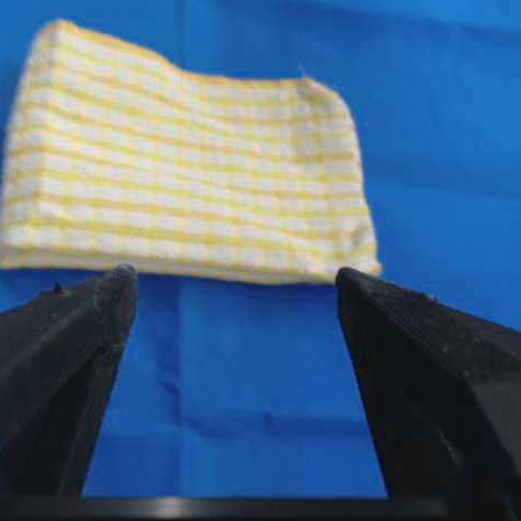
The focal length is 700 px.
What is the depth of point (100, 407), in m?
0.140
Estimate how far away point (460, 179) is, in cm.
41.5
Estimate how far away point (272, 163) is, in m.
0.378
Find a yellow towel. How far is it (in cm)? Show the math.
Position in the image: (149, 164)
Endpoints: (7, 142), (359, 163)
Apparent size = √((359 − 7)² + (163 − 142)²) = 353 px
True size ≈ 18.2 cm
Depth = focal length × true size / apparent size = 700 × 18.2 / 353 = 36.1 cm
